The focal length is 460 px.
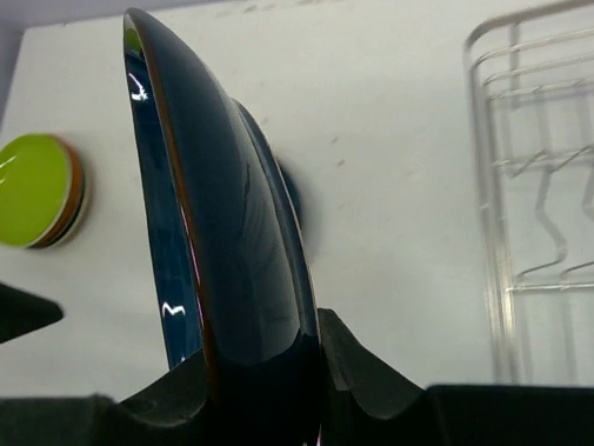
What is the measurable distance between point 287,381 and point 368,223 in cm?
37.3

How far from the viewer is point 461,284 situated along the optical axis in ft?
1.36

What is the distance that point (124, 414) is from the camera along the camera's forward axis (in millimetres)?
39

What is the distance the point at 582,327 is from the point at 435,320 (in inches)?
4.51

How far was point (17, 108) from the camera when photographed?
27.78 inches

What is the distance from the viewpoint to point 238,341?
8.6cm

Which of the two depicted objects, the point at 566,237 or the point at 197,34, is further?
the point at 197,34

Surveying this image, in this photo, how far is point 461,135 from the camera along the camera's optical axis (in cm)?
44.4

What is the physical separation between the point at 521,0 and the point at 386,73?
0.453ft

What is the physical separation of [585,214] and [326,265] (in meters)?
0.23

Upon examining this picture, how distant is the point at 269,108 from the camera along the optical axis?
0.53m

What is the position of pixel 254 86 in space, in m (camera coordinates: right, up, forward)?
(-0.050, 0.158, 0.546)

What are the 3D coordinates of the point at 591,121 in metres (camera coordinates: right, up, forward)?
(0.252, 0.086, 0.404)

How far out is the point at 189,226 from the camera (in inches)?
3.35

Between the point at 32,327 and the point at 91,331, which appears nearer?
the point at 32,327

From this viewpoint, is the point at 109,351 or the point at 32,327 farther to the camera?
the point at 109,351

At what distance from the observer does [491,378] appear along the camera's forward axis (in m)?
0.39

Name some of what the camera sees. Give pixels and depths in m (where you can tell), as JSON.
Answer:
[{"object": "silver wire rack", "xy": [562, 198]}, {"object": "lime green plate", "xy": [27, 190], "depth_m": 0.591}]
